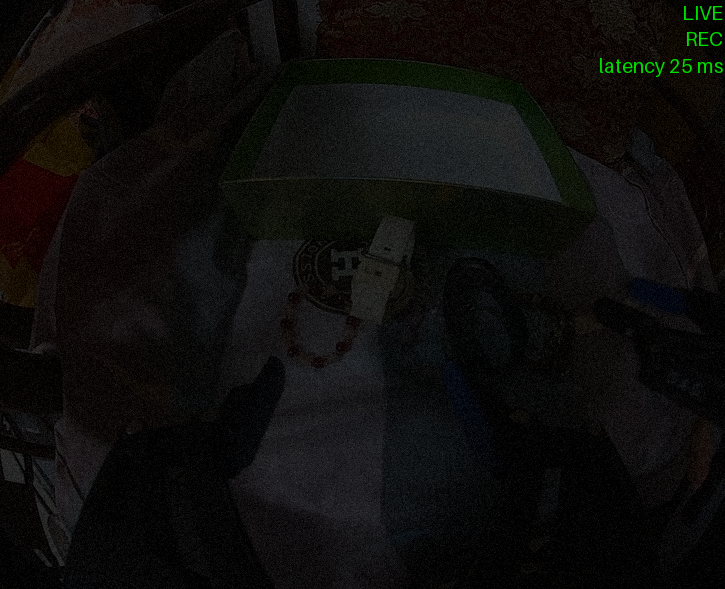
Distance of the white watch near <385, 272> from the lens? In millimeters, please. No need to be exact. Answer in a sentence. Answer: The white watch near <385, 272> lies at roughly 147 mm from the camera.
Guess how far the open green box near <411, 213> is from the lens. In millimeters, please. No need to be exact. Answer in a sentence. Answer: The open green box near <411, 213> sits 181 mm from the camera.
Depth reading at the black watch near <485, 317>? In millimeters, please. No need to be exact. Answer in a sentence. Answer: From where the picture was taken, the black watch near <485, 317> is about 194 mm away.
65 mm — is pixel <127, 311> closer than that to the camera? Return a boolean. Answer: False
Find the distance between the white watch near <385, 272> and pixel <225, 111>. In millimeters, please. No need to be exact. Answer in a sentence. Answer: A straight line from the white watch near <385, 272> to pixel <225, 111> would be 178 mm long.
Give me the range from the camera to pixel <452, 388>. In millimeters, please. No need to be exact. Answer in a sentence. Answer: The camera sees pixel <452, 388> at a depth of 105 mm.
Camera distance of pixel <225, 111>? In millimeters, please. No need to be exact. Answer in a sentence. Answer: From the lens, pixel <225, 111> is about 167 mm away.
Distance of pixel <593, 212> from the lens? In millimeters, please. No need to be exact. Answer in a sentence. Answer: In camera coordinates, pixel <593, 212> has a depth of 148 mm.
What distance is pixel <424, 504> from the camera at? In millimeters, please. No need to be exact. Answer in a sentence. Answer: Relative to the camera, pixel <424, 504> sits at a depth of 136 mm.
